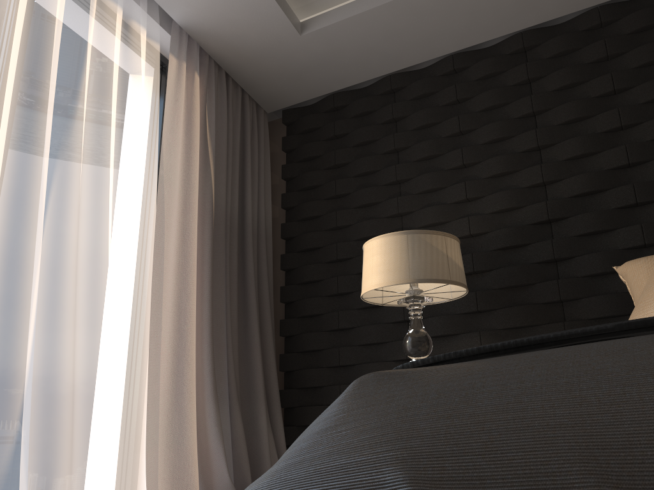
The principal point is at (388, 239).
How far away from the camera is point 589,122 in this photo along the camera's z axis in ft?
9.18

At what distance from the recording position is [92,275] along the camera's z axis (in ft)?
7.17

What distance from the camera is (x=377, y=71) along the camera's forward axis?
133 inches

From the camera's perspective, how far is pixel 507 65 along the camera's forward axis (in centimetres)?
307

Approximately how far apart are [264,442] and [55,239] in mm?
1395

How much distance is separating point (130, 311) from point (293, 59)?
1680 mm

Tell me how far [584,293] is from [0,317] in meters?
2.29

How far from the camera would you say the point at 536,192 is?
9.30 ft

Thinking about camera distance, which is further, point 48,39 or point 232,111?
point 232,111

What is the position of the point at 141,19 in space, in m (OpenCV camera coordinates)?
(-1.16, -1.04, 2.65)

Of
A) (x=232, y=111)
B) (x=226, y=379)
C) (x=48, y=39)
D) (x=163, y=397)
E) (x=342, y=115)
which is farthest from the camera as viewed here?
(x=342, y=115)

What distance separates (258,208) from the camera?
345 centimetres

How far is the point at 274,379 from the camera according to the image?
10.2ft

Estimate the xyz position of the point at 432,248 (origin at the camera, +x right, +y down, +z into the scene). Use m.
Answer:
(0.18, 0.04, 2.28)

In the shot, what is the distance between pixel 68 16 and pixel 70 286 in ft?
3.63

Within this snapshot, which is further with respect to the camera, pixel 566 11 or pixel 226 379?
pixel 566 11

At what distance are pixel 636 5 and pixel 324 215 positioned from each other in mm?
2012

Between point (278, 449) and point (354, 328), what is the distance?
2.45 feet

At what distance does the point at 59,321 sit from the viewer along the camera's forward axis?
6.56 feet

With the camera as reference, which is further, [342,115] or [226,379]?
[342,115]

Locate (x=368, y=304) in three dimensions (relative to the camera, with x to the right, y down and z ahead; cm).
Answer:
(-11, 35, 305)

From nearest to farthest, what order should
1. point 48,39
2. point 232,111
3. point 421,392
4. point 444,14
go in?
point 421,392 < point 48,39 < point 444,14 < point 232,111

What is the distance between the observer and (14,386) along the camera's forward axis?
1.77m
